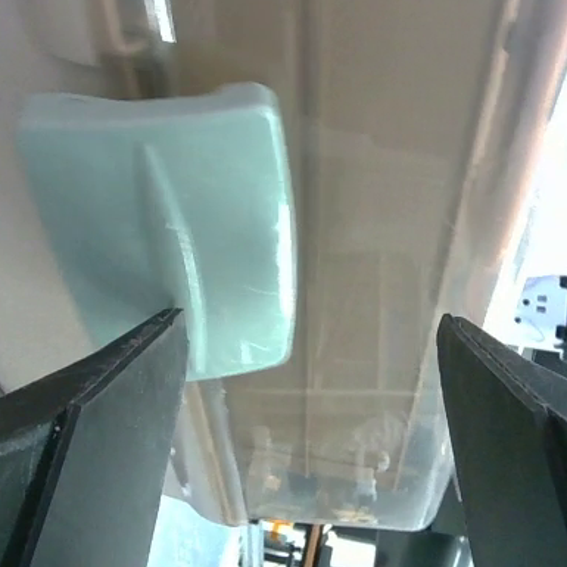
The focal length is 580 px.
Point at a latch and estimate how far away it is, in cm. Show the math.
Position in the image: (180, 230)
Edges: (50, 241), (294, 228)
Span in pixels = sqrt((294 - 50)^2 + (241 - 228)^2) = 244 px
True span: about 5.8 cm
Distance = focal length * true span / span in pixels = 580 * 5.8 / 244 = 13.8 cm
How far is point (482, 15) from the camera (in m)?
0.122
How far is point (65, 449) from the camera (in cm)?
7.6
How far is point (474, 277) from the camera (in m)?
0.170
